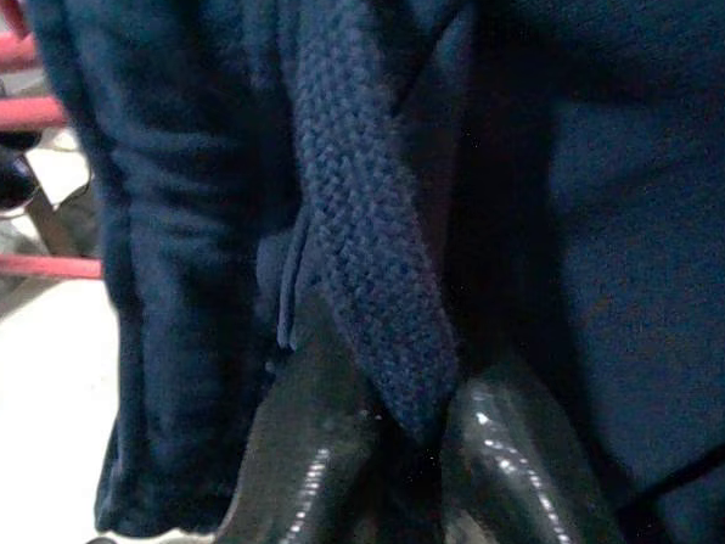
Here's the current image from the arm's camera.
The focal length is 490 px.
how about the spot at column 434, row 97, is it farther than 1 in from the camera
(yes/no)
yes

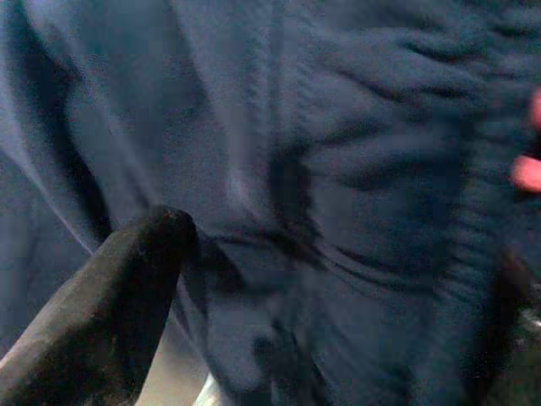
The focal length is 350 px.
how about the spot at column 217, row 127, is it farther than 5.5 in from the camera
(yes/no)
no

